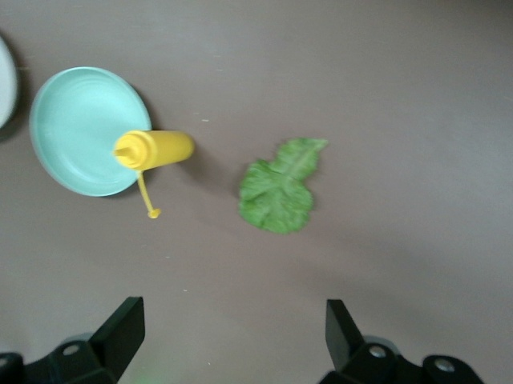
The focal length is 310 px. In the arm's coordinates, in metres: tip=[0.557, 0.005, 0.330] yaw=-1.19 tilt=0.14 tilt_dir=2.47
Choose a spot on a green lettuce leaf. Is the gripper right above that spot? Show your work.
Green lettuce leaf: pixel (276, 203)
Where the gripper would land: (275, 193)
Offset right in the image ≈ 0.002 m
Offset up in the image ≈ -0.017 m
Image right, in the arm's axes = (cos(yaw), sin(yaw)) = (cos(-1.19), sin(-1.19)) = (0.372, -0.928)
Image up, in the arm's axes = (-sin(yaw), cos(yaw)) = (0.928, 0.372)
Move = offset right * image right + offset up * image up = 0.002 * (0.372, -0.928) + (-0.017) * (0.928, 0.372) = (-0.015, -0.008) m
New position = tip + move = (0.557, 0.005) + (-0.015, -0.008) = (0.542, -0.003) m
Length of the move = sqrt((-0.015)^2 + (-0.008)^2) = 0.017 m
Lined up (within 0.02 m)? 0.017 < 0.02, so yes
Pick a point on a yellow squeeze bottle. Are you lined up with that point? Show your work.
Yellow squeeze bottle: pixel (141, 151)
Where the gripper would land: (275, 193)
Offset right in the image ≈ -0.140 m
Offset up in the image ≈ 0.072 m
Image right, in the arm's axes = (cos(yaw), sin(yaw)) = (cos(-1.19), sin(-1.19)) = (0.372, -0.928)
Image up, in the arm's axes = (-sin(yaw), cos(yaw)) = (0.928, 0.372)
Move = offset right * image right + offset up * image up = -0.140 * (0.372, -0.928) + 0.072 * (0.928, 0.372) = (0.015, 0.157) m
New position = tip + move = (0.557, 0.005) + (0.015, 0.157) = (0.572, 0.162) m
Length of the move = sqrt(0.015^2 + 0.157^2) = 0.158 m
Lined up (within 0.02 m)? 0.158 >= 0.02, so no
